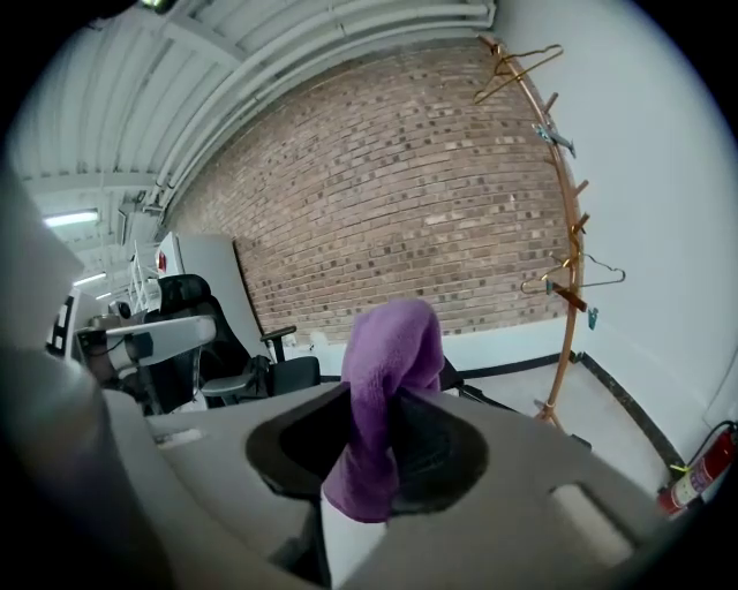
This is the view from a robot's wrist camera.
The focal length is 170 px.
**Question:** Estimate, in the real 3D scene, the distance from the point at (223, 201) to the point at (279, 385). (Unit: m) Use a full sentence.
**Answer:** Measured in 3D, the distance from the point at (223, 201) to the point at (279, 385) is 1.666 meters.

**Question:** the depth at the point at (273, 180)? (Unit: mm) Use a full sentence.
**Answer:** From where the picture was taken, the point at (273, 180) is about 1034 millimeters away.

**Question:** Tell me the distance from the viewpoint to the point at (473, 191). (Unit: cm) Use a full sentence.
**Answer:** From the lens, the point at (473, 191) is about 78.9 centimeters away.

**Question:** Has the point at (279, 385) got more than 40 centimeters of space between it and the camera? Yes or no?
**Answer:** Yes.

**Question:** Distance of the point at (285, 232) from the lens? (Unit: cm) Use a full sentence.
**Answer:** Along the camera's viewing axis, the point at (285, 232) is 113.0 centimeters out.

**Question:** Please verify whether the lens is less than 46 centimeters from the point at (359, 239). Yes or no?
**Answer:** No.

